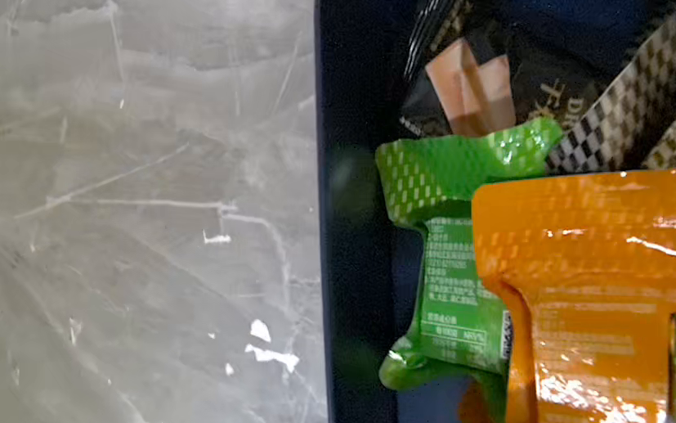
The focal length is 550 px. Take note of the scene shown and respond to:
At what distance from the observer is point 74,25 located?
26.6 centimetres

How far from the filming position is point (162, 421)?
0.793ft

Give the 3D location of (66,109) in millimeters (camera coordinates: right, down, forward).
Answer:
(-119, -40, 267)

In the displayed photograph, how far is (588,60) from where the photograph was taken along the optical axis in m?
0.168

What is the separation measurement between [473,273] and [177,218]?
0.437 ft

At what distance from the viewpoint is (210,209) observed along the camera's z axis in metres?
0.235

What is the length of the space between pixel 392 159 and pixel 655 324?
0.090 metres

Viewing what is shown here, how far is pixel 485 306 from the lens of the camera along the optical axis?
160 mm

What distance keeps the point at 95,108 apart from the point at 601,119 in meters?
0.211

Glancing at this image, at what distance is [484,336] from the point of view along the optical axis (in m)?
0.160

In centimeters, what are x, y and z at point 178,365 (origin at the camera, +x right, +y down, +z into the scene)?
(-6.7, 6.2, 23.9)

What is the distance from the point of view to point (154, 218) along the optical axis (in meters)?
0.246

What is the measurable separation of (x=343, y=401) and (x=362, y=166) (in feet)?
0.221

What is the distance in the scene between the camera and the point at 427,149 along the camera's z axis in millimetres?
171

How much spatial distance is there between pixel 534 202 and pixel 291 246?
4.12 inches

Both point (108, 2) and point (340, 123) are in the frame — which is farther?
point (108, 2)

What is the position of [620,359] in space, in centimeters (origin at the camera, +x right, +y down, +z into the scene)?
(7.1, 3.4, 12.7)

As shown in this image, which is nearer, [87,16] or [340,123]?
[340,123]

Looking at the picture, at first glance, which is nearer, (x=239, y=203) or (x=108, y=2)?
(x=239, y=203)

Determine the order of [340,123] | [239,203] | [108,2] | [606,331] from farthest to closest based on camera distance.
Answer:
[108,2] → [239,203] → [340,123] → [606,331]

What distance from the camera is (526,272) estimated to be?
142mm

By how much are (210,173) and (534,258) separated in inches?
5.57

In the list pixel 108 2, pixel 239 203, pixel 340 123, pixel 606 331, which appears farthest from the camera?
pixel 108 2
